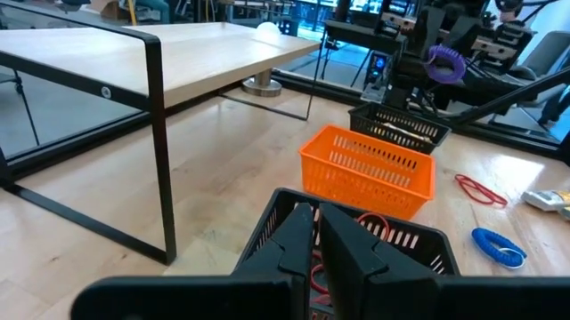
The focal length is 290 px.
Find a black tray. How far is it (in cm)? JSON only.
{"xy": [367, 121], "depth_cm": 48.4}
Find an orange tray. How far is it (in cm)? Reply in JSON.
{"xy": [370, 185], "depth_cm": 31.6}
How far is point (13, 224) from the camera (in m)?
0.260
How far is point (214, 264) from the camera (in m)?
0.257
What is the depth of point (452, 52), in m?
0.346
